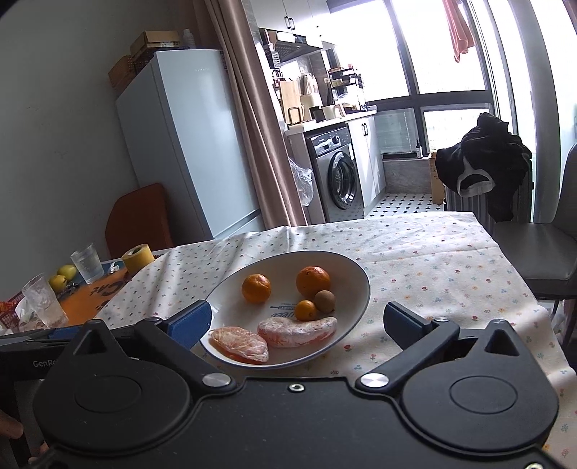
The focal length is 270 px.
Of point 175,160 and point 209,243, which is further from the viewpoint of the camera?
point 175,160

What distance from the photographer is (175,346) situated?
7.0 centimetres

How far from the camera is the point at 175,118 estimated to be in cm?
94.1

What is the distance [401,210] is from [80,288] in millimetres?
2441

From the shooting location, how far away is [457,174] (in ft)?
3.27

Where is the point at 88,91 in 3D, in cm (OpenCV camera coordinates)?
(-113.4, -80.2, 97.3)

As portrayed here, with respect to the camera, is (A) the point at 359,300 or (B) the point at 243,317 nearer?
(A) the point at 359,300

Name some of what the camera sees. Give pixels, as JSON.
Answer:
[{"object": "chair", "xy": [551, 260]}]

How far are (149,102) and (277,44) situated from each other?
1111mm

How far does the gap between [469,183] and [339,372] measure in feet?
3.54

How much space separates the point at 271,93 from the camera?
4.108 ft

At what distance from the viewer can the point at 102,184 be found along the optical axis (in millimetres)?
1156

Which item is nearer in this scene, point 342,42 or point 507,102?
point 507,102

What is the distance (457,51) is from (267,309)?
223.0 centimetres

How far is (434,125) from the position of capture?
2.35m

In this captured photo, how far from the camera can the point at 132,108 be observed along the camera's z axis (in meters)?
1.05

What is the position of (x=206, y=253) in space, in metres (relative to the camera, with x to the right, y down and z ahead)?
(-0.206, 0.035, 0.594)

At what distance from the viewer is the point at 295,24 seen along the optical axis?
1689mm
